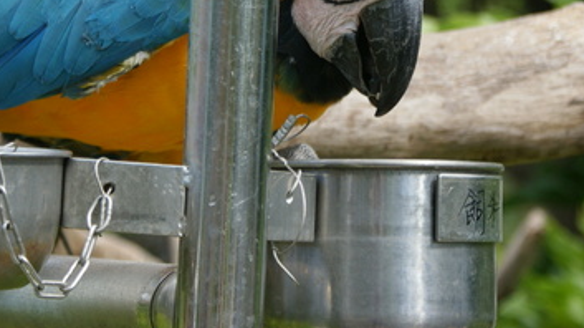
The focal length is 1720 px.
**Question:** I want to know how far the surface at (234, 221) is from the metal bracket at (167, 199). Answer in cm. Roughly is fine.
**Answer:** Approximately 4 centimetres.

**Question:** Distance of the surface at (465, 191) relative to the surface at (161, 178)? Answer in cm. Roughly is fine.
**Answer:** Approximately 17 centimetres.

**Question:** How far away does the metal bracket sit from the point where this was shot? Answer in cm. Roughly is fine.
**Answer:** Approximately 85 centimetres.

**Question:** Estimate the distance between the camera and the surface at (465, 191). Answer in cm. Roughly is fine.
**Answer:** Approximately 90 centimetres.

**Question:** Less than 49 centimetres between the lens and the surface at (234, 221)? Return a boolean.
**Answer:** False

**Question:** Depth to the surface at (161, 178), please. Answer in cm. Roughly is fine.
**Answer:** Approximately 85 centimetres.

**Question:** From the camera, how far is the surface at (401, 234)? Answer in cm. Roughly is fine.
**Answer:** Approximately 90 centimetres.

